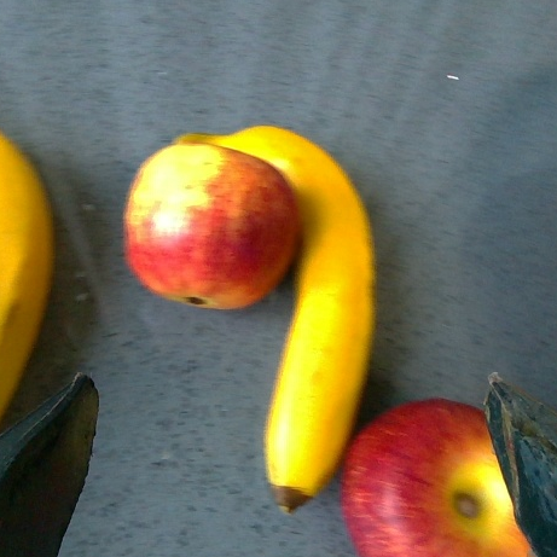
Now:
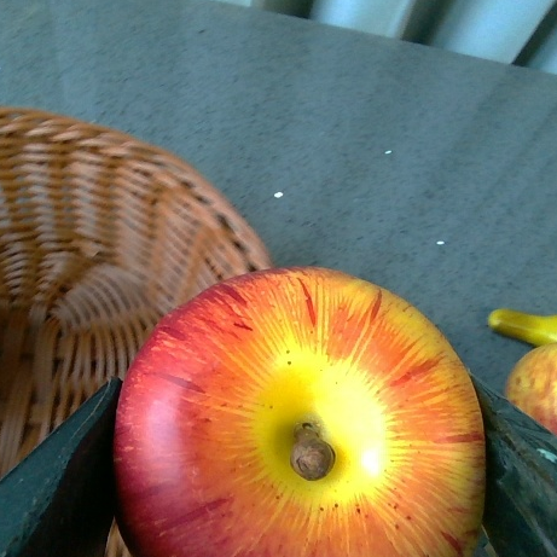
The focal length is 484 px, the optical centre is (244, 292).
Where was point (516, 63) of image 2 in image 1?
out of view
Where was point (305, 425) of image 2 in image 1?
moved
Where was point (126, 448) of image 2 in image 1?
moved
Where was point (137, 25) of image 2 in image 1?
out of view
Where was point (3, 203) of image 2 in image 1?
out of view
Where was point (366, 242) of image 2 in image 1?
[51, 78]
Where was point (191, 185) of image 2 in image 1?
out of view
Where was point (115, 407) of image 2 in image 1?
on the gripper
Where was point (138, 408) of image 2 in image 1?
moved
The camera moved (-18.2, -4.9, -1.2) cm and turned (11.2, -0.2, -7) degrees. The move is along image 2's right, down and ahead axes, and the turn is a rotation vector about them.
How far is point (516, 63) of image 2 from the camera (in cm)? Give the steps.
Match in image 1: out of view, so can't triangulate
Depth by eye ≈ 50.9 cm
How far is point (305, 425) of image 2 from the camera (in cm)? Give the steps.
Match in image 1: it moved, so can't triangulate
Depth by eye ≈ 7.9 cm
